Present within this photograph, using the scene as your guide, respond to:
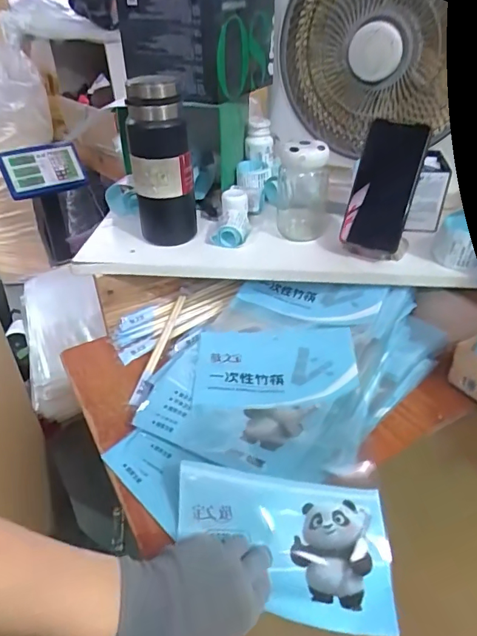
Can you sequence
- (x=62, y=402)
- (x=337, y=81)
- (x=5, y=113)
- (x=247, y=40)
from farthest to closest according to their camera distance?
1. (x=5, y=113)
2. (x=62, y=402)
3. (x=337, y=81)
4. (x=247, y=40)

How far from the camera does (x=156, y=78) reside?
0.571 m

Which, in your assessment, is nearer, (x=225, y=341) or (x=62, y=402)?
(x=225, y=341)

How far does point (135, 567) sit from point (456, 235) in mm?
516

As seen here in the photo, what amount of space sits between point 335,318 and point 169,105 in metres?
0.344

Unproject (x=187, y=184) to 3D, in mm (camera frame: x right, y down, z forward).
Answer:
(-70, -182, 635)

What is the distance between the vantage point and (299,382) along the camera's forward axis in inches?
22.24

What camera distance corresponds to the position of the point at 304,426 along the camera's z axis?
511mm

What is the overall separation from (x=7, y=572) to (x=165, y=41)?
652mm

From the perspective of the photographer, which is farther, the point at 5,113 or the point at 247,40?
the point at 5,113

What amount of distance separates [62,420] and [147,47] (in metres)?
0.646

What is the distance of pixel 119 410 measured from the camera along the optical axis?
0.588m

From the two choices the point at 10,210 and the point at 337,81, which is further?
the point at 10,210

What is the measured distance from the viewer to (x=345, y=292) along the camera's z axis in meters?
0.643

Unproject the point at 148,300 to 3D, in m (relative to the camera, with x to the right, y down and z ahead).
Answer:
(-0.137, -0.027, 0.708)

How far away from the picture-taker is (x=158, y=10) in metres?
0.636

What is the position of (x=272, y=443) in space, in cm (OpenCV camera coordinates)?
(3.6, 13.3, 49.6)

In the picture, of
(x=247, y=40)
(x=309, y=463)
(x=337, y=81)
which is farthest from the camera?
(x=337, y=81)

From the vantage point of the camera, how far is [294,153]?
60.5 cm

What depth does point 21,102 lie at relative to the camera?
57.05 inches

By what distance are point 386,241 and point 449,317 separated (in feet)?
0.557

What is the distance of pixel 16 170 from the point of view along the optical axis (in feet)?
4.598

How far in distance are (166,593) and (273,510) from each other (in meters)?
0.140
